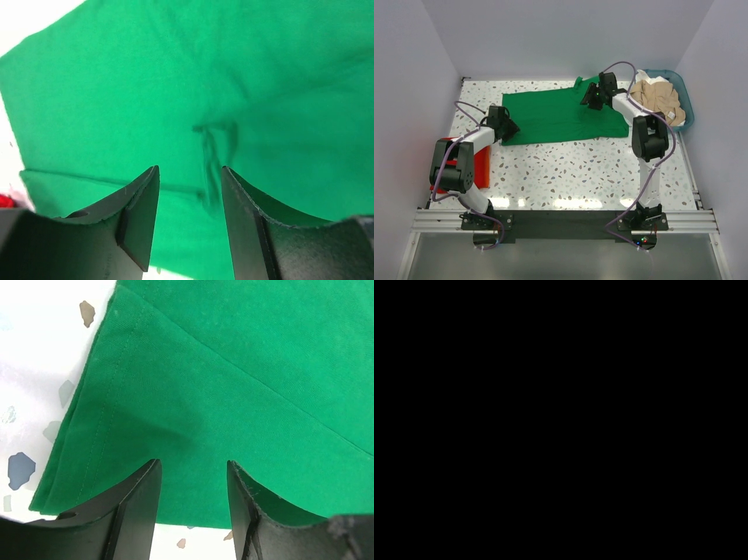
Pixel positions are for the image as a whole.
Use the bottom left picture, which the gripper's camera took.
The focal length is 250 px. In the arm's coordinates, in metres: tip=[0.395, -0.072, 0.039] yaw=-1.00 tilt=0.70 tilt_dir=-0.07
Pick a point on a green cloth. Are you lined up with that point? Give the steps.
Green cloth: pixel (254, 384)
Spot straight below the gripper: (177, 449)
Offset right in the image ≈ 0.063 m
Offset up in the image ≈ 0.041 m
Image right, in the arm's axes = (cos(yaw), sin(yaw)) = (cos(-1.00), sin(-1.00)) = (0.540, -0.841)
Image up, in the arm's axes = (-sin(yaw), cos(yaw)) = (0.841, 0.540)
Move = offset right · image right + offset up · image up = 0.063 · (0.540, -0.841) + 0.041 · (0.841, 0.540) = (0.069, -0.031) m
Target = tip + move = (0.395, -0.072) + (0.069, -0.031) = (0.464, -0.103) m
Length of the move = √(0.069² + (-0.031)²) = 0.076 m
Lined up (within 0.02 m)? 0.076 ≥ 0.02, so no
